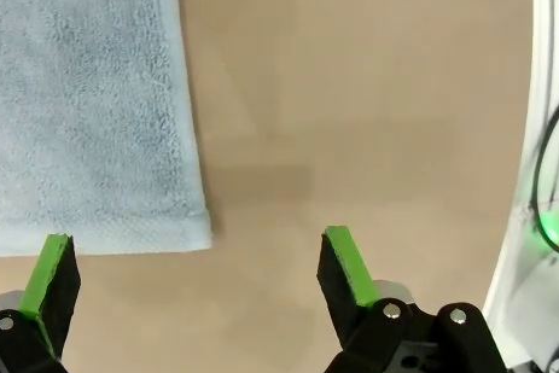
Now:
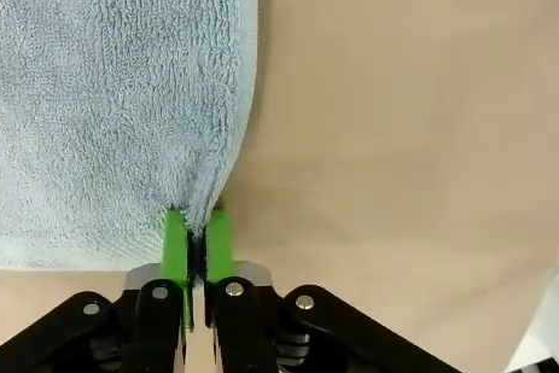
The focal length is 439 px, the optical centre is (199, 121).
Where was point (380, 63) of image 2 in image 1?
[287, 61]
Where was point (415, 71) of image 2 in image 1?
[320, 66]
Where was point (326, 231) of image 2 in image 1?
[257, 211]
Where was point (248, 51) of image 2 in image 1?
[173, 57]
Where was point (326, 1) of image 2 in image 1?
[235, 13]
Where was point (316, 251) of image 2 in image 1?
[251, 230]
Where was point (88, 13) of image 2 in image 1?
[48, 34]
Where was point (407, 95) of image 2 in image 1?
[314, 87]
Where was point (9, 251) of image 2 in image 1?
out of view
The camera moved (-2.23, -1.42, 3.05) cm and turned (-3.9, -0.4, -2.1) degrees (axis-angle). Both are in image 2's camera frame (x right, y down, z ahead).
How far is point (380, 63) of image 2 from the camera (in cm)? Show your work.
In image 1: (287, 61)
Lens distortion: too large to triangulate
Estimated depth ≈ 13.1 cm
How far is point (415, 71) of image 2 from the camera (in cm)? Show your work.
In image 1: (320, 66)
Lens distortion: too large to triangulate
Estimated depth ≈ 13.1 cm
